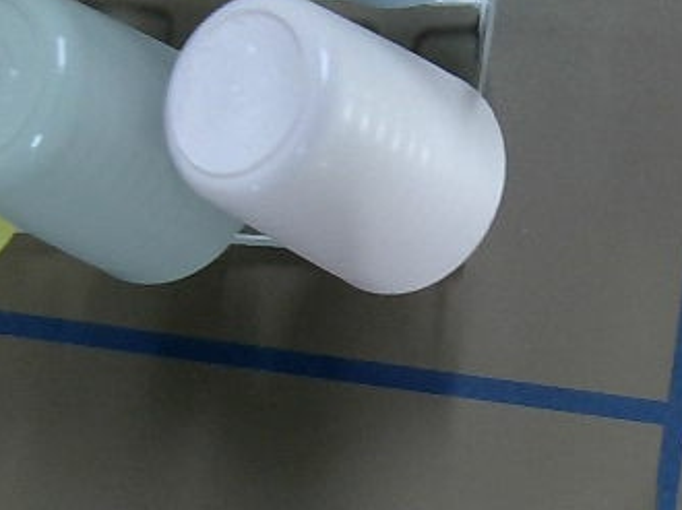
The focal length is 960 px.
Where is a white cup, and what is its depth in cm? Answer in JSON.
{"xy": [337, 145], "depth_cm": 24.2}
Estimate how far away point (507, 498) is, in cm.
39.6
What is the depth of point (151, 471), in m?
0.391
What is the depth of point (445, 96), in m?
0.276
